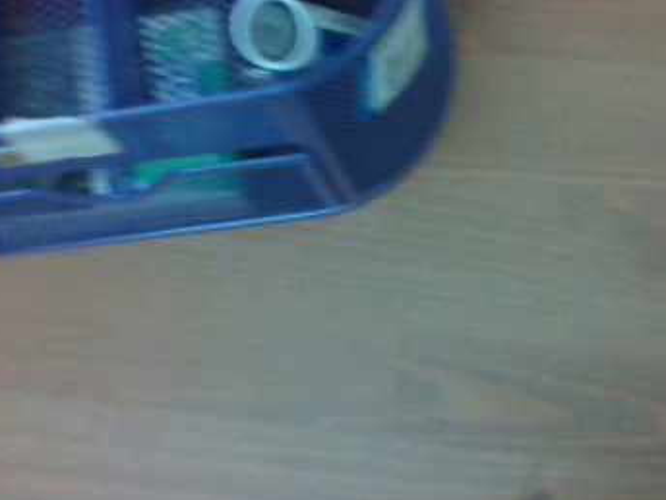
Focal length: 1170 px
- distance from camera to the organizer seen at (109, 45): 310 millimetres
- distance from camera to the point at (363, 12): 372 millimetres
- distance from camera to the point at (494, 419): 372 millimetres
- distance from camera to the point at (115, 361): 394 millimetres
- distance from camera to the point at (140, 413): 389 millimetres
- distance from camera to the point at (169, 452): 386 millimetres
